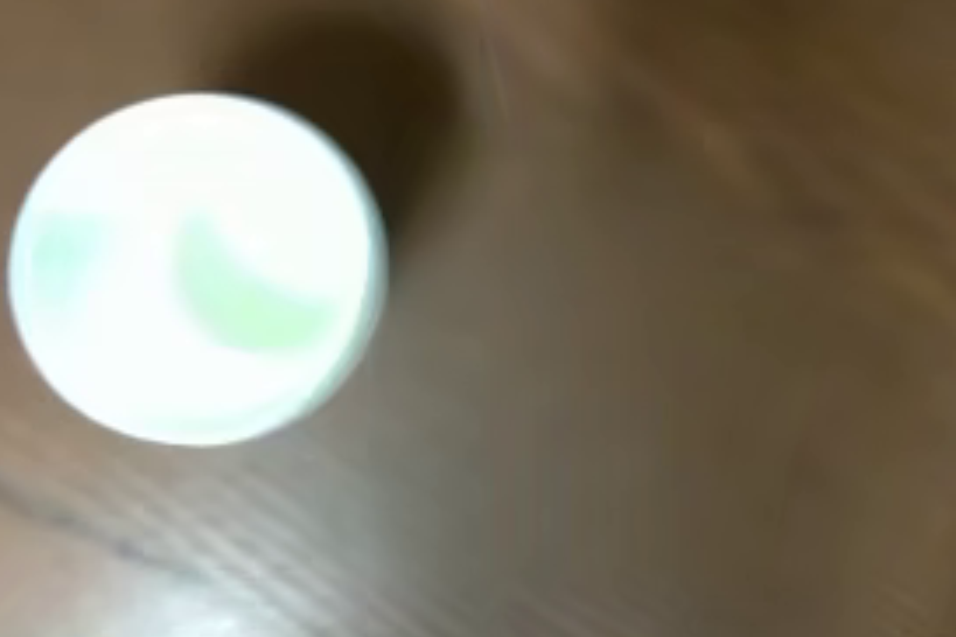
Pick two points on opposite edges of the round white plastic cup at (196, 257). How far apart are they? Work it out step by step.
True size ≈ 7.7 cm
Endpoints: (196, 96), (196, 442)
Size in the image = 442 - 96 = 346 px
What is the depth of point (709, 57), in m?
0.33
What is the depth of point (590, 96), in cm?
32.7
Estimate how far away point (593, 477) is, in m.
0.33
